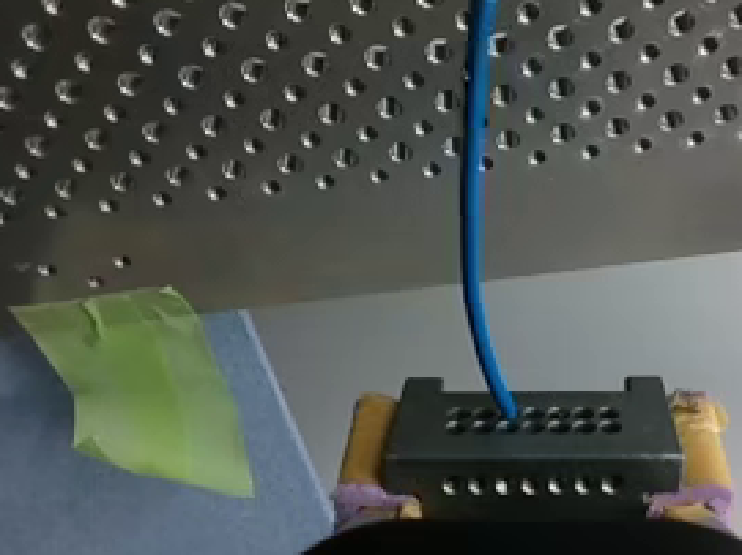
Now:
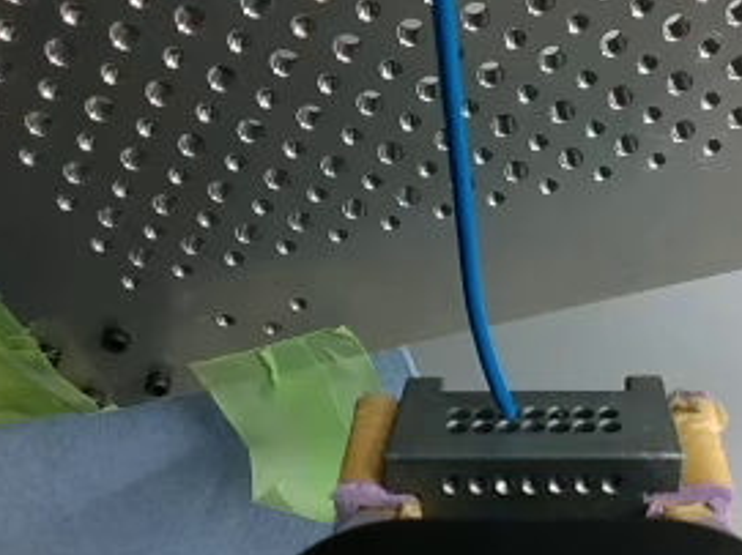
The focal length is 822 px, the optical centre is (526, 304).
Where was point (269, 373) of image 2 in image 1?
[93, 324]
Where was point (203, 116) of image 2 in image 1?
[18, 69]
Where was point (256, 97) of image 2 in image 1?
[72, 57]
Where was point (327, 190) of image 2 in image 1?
[149, 154]
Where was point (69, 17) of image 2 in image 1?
out of view
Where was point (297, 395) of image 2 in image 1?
[122, 348]
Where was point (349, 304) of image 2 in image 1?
[176, 266]
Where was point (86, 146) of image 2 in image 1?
out of view
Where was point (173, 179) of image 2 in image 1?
out of view
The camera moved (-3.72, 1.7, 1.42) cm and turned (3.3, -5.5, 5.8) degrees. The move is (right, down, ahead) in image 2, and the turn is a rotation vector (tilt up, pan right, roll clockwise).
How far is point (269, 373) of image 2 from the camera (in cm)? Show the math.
Match in image 1: (93, 324)
Lens distortion: small
With the camera's turn undone = (93, 324) rotated by (-3.3, 5.5, -5.8) degrees = (194, 408)
Disparity in x = 194 − 269 = -75 px
Pixels from centre = 194 − 526 = -332 px
Depth = (focal length × move right − pixels from centre × move ahead) / disparity = (822 × (-3.72) − (-332) × 1.42) / (-75) = (-3057.84 − (-471.44)) / (-75) = -2586.4 / (-75) = 34.5 cm
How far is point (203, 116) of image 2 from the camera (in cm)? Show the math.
Match in image 1: (18, 69)
Lens distortion: small
With the camera's turn undone = (18, 69) rotated by (-3.3, 5.5, -5.8) degrees = (110, 175)
Disparity in x = 110 − 203 = -93 px
Pixels from centre = 110 − 526 = -416 px
Depth = (focal length × move right − pixels from centre × move ahead) / disparity = (822 × (-3.72) − (-416) × 1.42) / (-93) = (-3057.84 − (-590.72)) / (-93) = -2467.12 / (-93) = 26.5 cm
